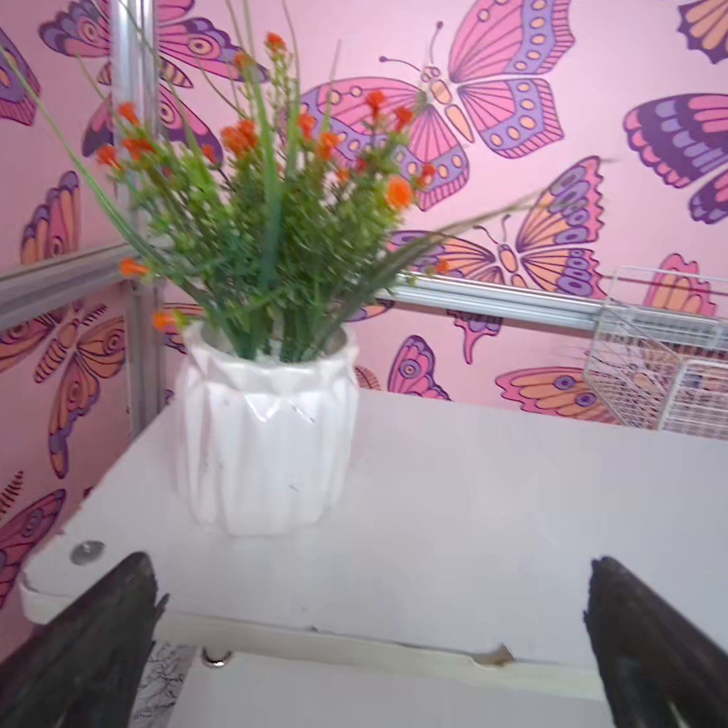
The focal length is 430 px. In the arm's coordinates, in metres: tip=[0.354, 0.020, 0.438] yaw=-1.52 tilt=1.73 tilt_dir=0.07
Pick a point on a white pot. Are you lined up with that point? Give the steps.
White pot: pixel (267, 415)
Where the gripper would land if lowered straight down: below the picture
Error right in the picture ~ -0.043 m
Error up in the picture ~ 0.086 m
Picture right, in the arm's axes = (cos(yaw), sin(yaw)) = (cos(-1.52), sin(-1.52)) = (0.051, -0.999)
Picture up, in the arm's axes = (-sin(yaw), cos(yaw)) = (0.999, 0.051)
Move = error right * picture right + error up * picture up = -0.043 * (0.051, -0.999) + 0.086 * (0.999, 0.051) = (0.084, 0.047) m
New position = tip + move = (0.354, 0.020) + (0.084, 0.047) = (0.438, 0.067) m
Distance to move = sqrt(0.084**2 + 0.047**2) = 0.096 m
Lined up (within 0.02 m)? 0.096 >= 0.02, so no
